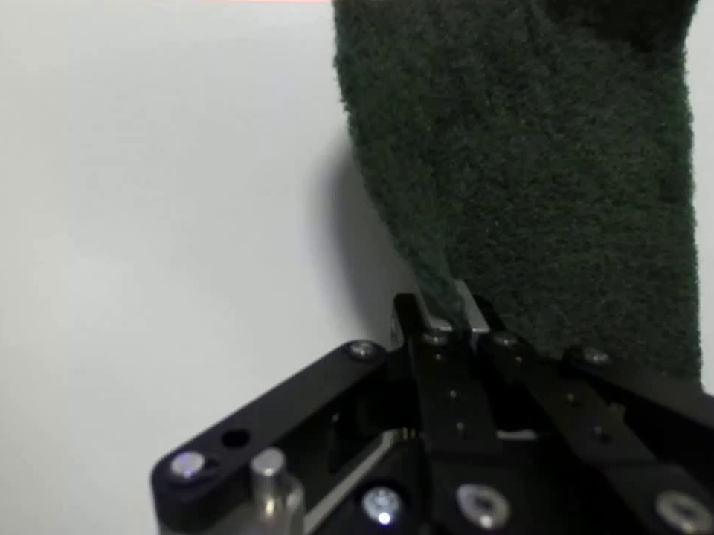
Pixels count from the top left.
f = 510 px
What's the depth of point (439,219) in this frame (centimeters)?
16.3 cm.
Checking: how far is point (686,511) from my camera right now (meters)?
The camera is 0.073 m from point (686,511).
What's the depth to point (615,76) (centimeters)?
It's 15.7 cm away.
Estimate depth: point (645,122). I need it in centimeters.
Looks like 15.9 cm.
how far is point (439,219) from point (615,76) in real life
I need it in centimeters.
I get 6.6 cm.
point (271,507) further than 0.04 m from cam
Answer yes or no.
yes
